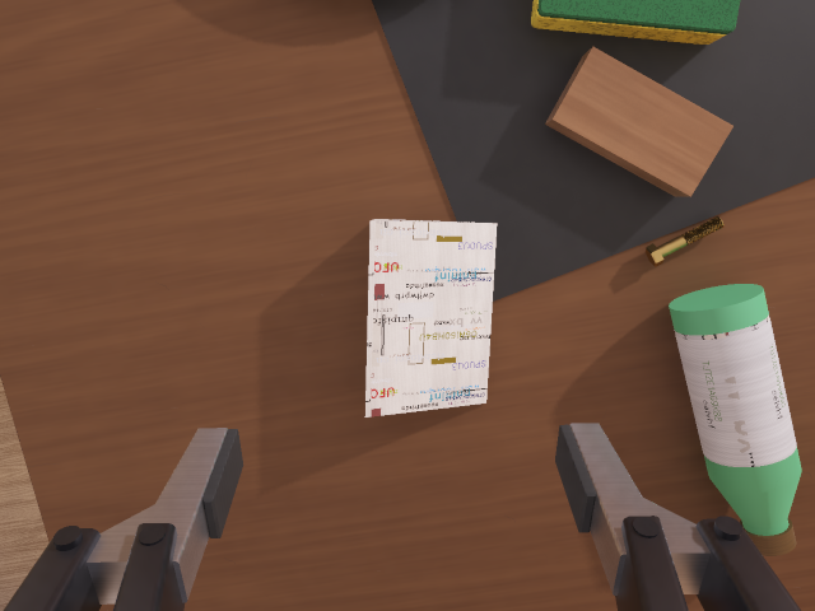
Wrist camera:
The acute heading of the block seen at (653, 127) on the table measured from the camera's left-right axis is 28 degrees.
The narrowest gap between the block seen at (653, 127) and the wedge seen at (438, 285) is 6.7 cm.
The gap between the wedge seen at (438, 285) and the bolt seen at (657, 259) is 9.3 cm.
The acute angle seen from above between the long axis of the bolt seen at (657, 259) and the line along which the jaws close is 28 degrees.
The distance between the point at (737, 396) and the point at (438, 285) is 18.6 cm.
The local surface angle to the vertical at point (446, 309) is 63 degrees.
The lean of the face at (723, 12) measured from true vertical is 90 degrees.
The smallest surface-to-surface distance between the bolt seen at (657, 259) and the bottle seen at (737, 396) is 2.4 cm.
